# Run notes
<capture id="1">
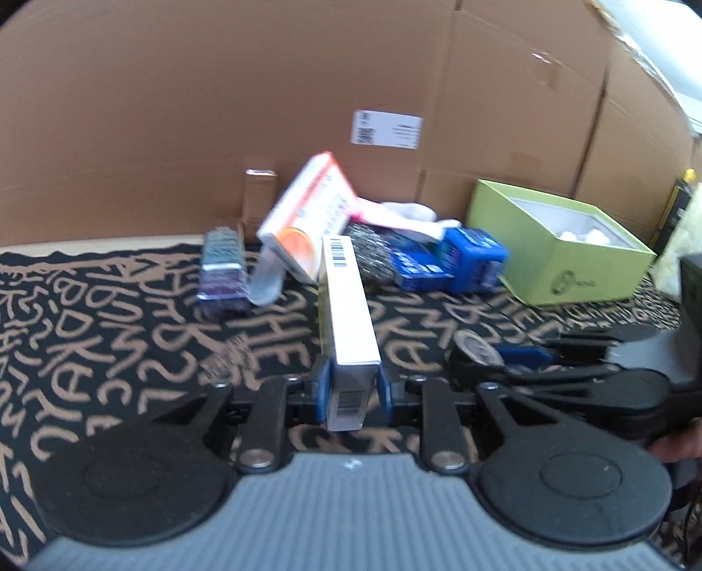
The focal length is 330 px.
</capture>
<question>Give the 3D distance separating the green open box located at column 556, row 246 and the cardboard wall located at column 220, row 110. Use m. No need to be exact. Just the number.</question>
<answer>0.37</answer>
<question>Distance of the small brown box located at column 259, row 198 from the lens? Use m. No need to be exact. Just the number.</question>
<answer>0.32</answer>
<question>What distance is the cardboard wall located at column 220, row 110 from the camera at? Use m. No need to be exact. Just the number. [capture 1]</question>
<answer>0.28</answer>
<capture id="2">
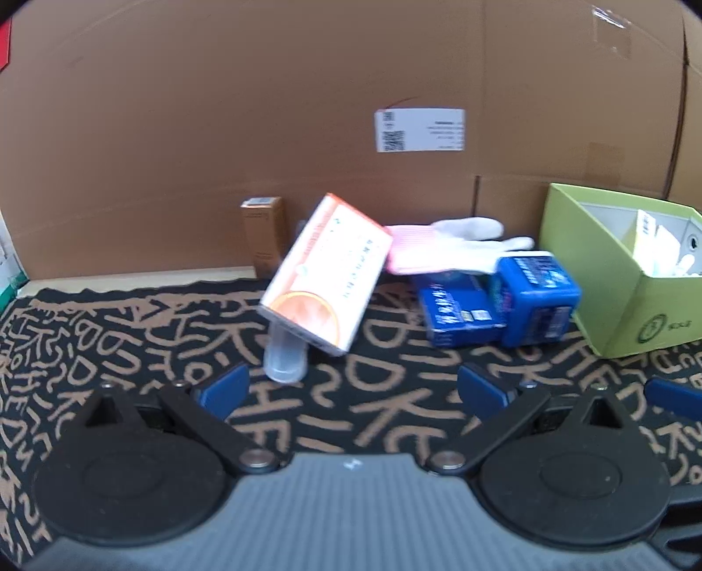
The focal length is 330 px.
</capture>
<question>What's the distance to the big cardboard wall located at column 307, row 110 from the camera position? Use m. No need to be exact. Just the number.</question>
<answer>0.25</answer>
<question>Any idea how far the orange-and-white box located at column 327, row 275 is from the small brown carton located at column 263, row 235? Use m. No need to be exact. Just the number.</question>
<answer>0.09</answer>
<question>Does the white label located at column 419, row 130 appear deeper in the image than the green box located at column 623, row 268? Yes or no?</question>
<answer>Yes.</answer>
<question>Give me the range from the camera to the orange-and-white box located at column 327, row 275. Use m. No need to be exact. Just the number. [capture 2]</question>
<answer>0.24</answer>
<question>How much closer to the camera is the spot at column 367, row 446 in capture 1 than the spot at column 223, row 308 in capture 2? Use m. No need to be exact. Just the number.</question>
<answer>0.10</answer>
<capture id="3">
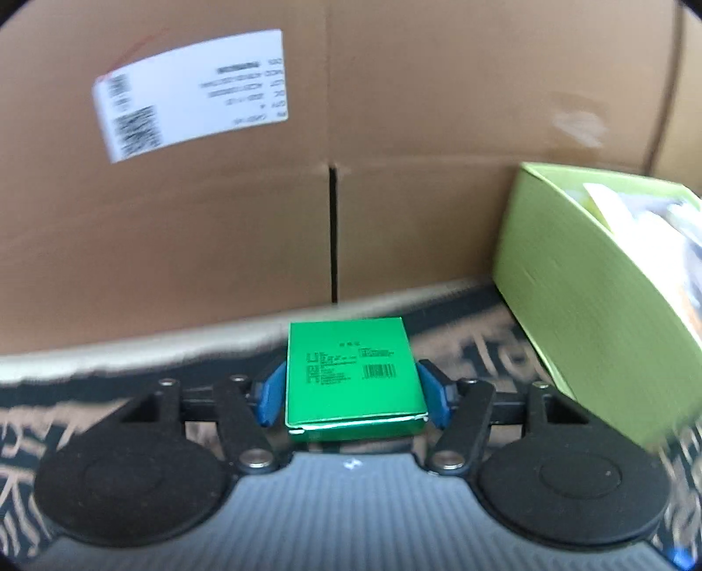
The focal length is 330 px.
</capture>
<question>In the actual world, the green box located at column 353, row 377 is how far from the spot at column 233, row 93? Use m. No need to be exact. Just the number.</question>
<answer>0.14</answer>
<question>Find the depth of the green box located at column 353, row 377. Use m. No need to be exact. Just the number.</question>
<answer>0.13</answer>
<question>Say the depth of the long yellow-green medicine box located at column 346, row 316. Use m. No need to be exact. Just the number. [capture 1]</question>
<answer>0.15</answer>
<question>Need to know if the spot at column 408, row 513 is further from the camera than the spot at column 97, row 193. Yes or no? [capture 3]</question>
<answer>No.</answer>
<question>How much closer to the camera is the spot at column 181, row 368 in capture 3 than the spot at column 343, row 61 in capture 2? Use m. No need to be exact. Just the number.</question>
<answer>0.07</answer>
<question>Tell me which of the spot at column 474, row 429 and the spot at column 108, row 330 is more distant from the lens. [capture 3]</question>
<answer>spot at column 108, row 330</answer>
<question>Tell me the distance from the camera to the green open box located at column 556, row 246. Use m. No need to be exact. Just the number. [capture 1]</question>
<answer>0.28</answer>
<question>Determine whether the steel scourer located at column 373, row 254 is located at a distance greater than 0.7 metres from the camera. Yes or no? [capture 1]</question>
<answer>No.</answer>
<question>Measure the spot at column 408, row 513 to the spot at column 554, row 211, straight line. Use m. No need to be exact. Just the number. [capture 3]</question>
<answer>0.16</answer>
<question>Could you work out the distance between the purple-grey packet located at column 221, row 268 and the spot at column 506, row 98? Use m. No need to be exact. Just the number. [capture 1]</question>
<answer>0.40</answer>
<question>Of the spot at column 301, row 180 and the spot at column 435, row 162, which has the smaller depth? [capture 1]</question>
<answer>spot at column 301, row 180</answer>
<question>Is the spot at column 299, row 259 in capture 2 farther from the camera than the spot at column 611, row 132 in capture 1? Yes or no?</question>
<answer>No.</answer>
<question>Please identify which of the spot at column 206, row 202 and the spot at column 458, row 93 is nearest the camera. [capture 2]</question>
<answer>spot at column 458, row 93</answer>
